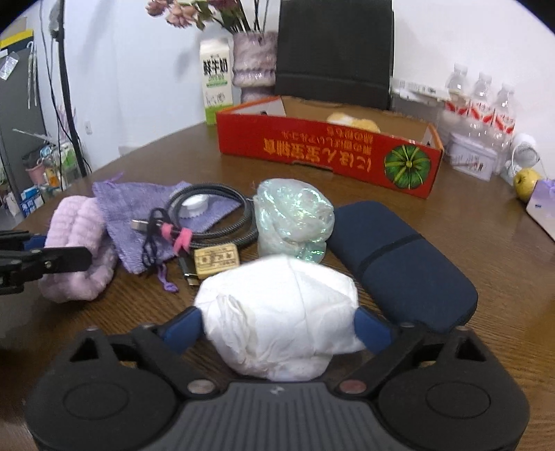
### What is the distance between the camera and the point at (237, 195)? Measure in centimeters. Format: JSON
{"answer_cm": 24.6}

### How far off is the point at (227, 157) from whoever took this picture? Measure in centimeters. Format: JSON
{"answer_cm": 38.3}

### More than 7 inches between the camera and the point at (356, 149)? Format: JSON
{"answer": true}

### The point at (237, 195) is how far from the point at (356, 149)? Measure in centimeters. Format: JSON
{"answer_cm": 16.0}

